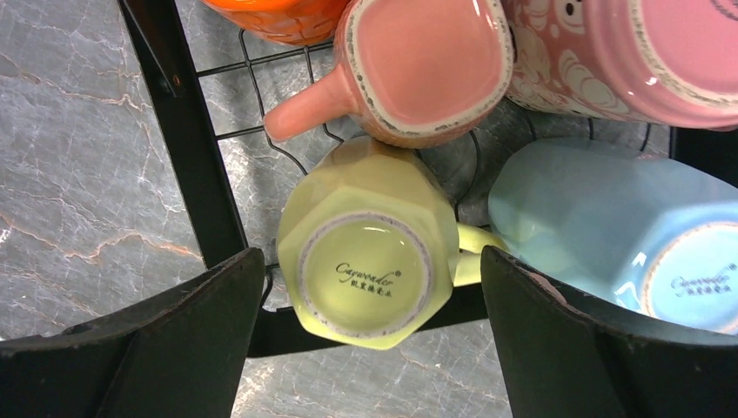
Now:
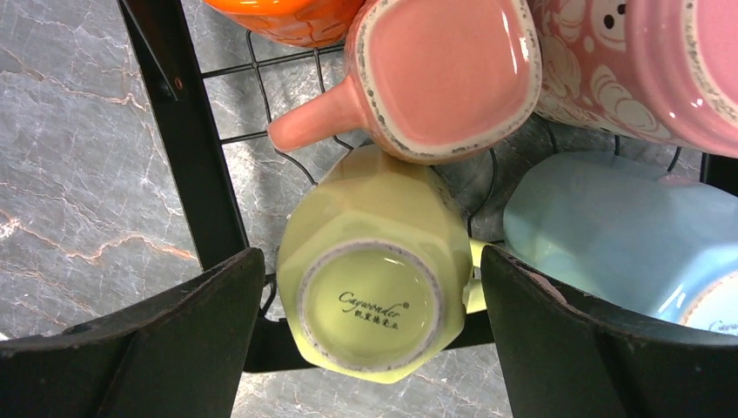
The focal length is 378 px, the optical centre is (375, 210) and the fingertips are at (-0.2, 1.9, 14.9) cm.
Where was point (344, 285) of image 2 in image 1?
[340, 257]
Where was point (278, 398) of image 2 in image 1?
[276, 390]
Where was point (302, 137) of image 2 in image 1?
[296, 125]
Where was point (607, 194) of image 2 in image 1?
[581, 172]
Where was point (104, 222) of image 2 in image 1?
[102, 221]
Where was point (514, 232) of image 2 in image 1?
[499, 215]
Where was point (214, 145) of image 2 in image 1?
[210, 141]
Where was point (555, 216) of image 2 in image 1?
[536, 197]
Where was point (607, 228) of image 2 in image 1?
[581, 202]
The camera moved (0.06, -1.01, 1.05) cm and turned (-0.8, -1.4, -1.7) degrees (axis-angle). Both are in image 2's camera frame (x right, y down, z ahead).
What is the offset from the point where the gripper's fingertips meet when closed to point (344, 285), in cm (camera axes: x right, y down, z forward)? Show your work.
In image 1: (340, 257)
Lens distortion: small
With the camera's turn undone = (340, 257) rotated by (0.8, 1.4, 1.7) degrees = (348, 251)
Shift in y = 251 - 285 = -34 px
Pixels from centre = 251 - 210 = 41 px
Depth = (focal length · move down - pixels from centre · move ahead) / shift = (378 · (-1.01) - 41 · 1.05) / (-34) = (-381.78 - 43.05) / (-34) = -424.83 / (-34) = 12.5 cm
Right of the camera = (x - centre x) · depth / focal length = (344 - 375) · 12.5 / 378 = -1.0 cm
Down from the camera = (y - centre y) · depth / focal length = (285 - 210) · 12.5 / 378 = 2.5 cm
From the fingertips = (right, down, depth) - fingertips = (-1.0, 2.5, 12.5) - (-0.2, 1.9, 14.9) = (-0.8, 0.6, -2.4) cm
Between the fingers? maybe
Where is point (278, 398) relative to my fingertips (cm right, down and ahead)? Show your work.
In image 1: (276, 390)
Lens distortion: small
With the camera's turn undone = (276, 390) rotated by (0.8, 1.4, 1.7) degrees = (281, 380)
Shift in y = 380 - 398 = -18 px
Pixels from centre = 380 - 210 = 170 px
Depth = (focal length · move down - pixels from centre · move ahead) / shift = (378 · (-1.01) - 170 · 1.05) / (-18) = (-381.78 - 178.5) / (-18) = -560.28 / (-18) = 31.1 cm
Right of the camera ≈ -8.1 cm
Down from the camera ≈ 15.6 cm
From the fingertips = (right, down, depth) - fingertips = (-8.1, 15.6, 31.1) - (-0.2, 1.9, 14.9) = (-7.9, 13.7, 16.2) cm
Between the fingers? no
